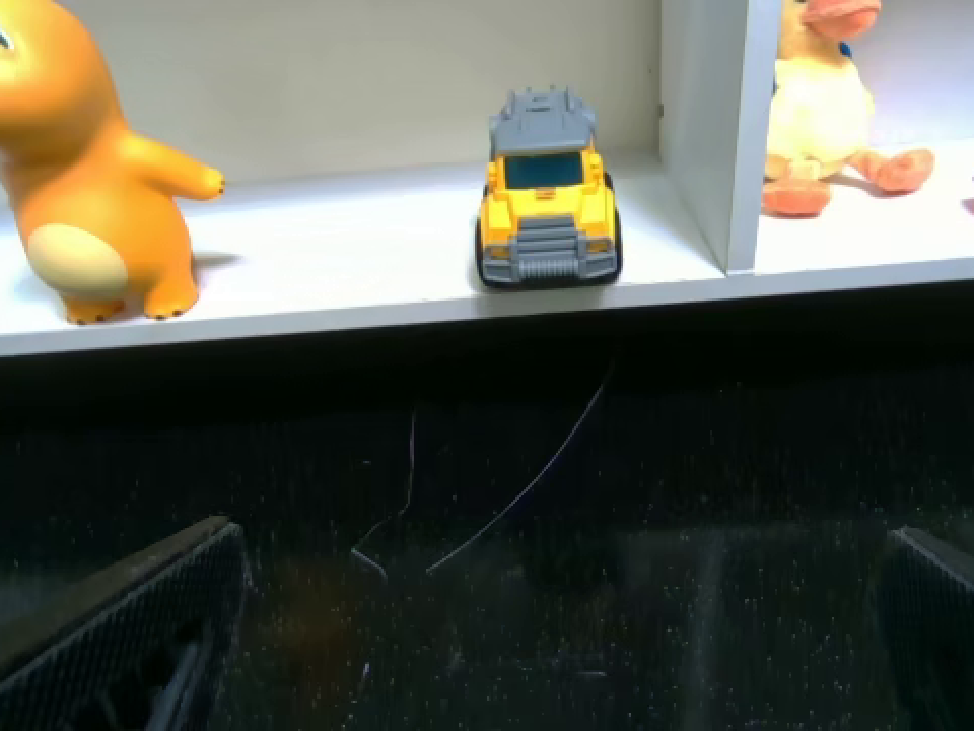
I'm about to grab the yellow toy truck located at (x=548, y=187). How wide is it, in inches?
The breadth of the yellow toy truck located at (x=548, y=187) is about 2.3 in.
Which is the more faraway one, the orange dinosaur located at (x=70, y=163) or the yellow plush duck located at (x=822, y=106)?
Of the orange dinosaur located at (x=70, y=163) and the yellow plush duck located at (x=822, y=106), the one with the larger depth is the yellow plush duck.
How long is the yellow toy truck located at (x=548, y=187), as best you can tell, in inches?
The length of the yellow toy truck located at (x=548, y=187) is about 3.6 in.
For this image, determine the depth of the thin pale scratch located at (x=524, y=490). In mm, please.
The camera is separated from the thin pale scratch located at (x=524, y=490) by 332 mm.
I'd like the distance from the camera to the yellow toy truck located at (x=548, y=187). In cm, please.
The distance from the camera to the yellow toy truck located at (x=548, y=187) is 29.5 cm.
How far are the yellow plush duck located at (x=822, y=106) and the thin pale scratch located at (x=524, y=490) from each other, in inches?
distance from the yellow plush duck located at (x=822, y=106) to the thin pale scratch located at (x=524, y=490) is roughly 9.9 in
